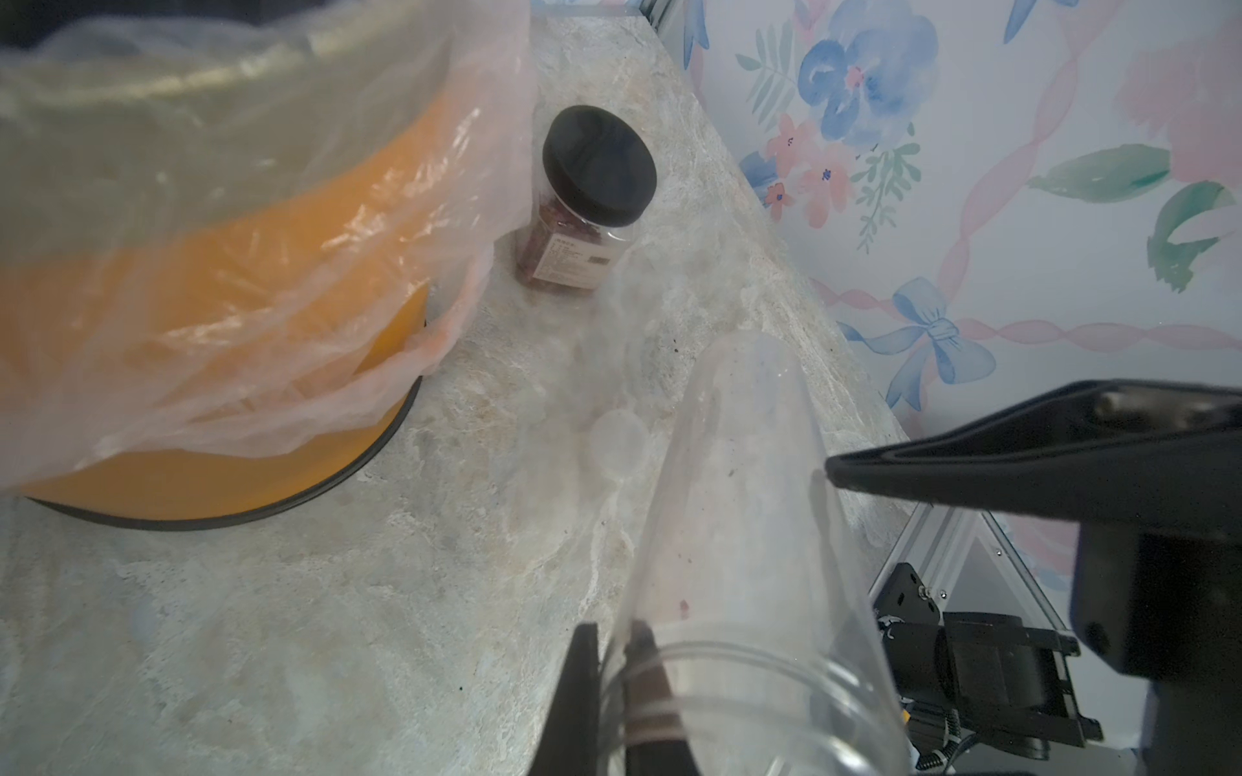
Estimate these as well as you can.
Does the width of the black lid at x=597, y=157 exceed 19cm? True or false? False.
Someone wants to drag the black lid to the plastic bag at x=252, y=182. Do they drag it right or left in the picture? Left.
Quick one: is the plastic bag at x=252, y=182 closer to the lens than the black lid, or farther? Closer.
